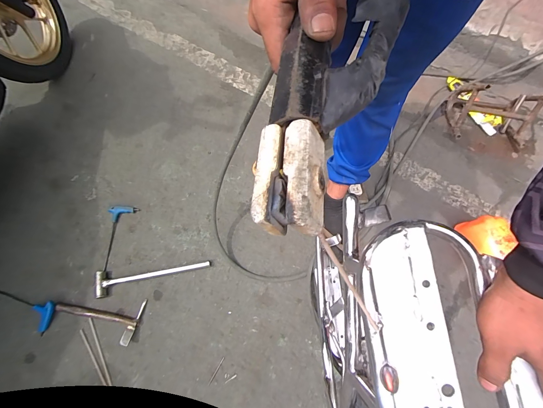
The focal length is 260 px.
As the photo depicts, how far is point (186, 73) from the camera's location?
1054 millimetres

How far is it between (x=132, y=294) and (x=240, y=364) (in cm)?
36.1

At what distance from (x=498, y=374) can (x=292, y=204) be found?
287mm

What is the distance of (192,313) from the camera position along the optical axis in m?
0.730

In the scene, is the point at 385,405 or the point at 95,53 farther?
the point at 95,53

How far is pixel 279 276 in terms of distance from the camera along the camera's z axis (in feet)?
2.567

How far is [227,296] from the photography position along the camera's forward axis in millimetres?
755

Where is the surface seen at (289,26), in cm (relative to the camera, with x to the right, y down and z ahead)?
(1.3, -12.8, 18.7)

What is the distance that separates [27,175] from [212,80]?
0.719 m

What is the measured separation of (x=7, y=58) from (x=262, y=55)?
0.850 m

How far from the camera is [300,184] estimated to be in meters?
0.128

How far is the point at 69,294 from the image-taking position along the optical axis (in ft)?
2.350

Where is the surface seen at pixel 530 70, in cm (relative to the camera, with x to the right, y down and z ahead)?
(106.7, -54.9, 106.7)

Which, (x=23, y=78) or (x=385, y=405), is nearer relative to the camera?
(x=385, y=405)

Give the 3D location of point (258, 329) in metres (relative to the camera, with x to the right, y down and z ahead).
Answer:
(-0.038, 0.352, 0.729)

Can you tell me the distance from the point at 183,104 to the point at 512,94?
54.32 inches

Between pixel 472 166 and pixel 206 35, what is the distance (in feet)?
3.934

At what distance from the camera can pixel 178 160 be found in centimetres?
91.7

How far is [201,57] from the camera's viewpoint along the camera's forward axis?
1.079 meters

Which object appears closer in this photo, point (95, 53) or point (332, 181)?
point (332, 181)

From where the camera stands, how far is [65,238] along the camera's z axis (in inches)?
30.64

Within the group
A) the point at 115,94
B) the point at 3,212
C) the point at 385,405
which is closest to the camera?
the point at 385,405

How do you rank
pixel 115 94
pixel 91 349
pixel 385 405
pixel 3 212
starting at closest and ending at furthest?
pixel 385 405
pixel 91 349
pixel 3 212
pixel 115 94
